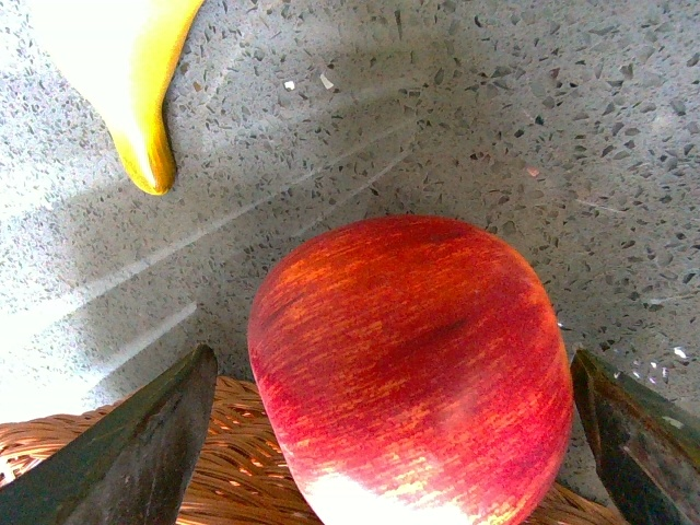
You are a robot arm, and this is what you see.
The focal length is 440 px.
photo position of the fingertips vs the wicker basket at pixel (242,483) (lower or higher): Higher.
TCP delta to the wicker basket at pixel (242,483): Left 0.038 meters, down 0.040 meters, back 0.005 meters.
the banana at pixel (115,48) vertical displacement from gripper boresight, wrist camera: Up 0.063 meters.
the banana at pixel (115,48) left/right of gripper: Left.
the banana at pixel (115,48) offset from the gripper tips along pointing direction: 0.053 meters.
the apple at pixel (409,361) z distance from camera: 0.073 meters.
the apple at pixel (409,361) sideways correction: Right 0.001 meters.
